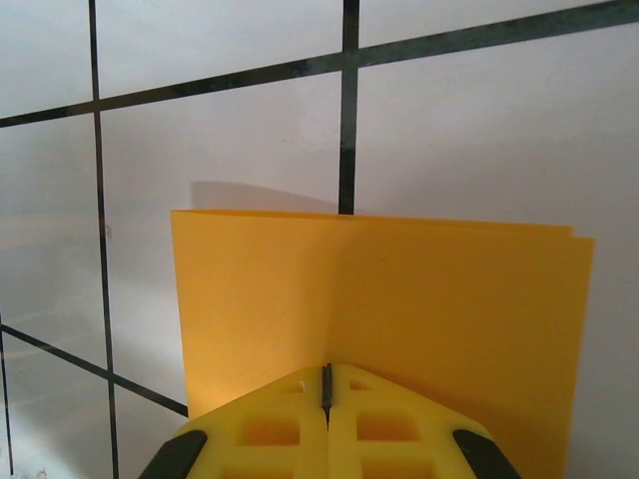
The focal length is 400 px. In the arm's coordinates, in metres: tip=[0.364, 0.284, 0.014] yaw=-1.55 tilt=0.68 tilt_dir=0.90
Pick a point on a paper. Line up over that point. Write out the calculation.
Paper: at (462, 311)
Where the gripper would land: (334, 384)
Error right in the image ≈ 0.032 m
Error up in the image ≈ 0.023 m
Image right, in the arm's axes = (cos(yaw), sin(yaw)) = (cos(-1.55), sin(-1.55)) = (0.021, -1.000)
Image up, in the arm's axes = (-sin(yaw), cos(yaw)) = (1.000, 0.021)
Move = error right * image right + error up * image up = 0.032 * (0.021, -1.000) + 0.023 * (1.000, 0.021) = (0.024, -0.032) m
Goal = tip + move = (0.364, 0.284) + (0.024, -0.032) = (0.388, 0.252) m
Distance to move = sqrt(0.024^2 + (-0.032)^2) = 0.040 m
Lined up already (within 0.02 m)? 0.040 >= 0.02, so no
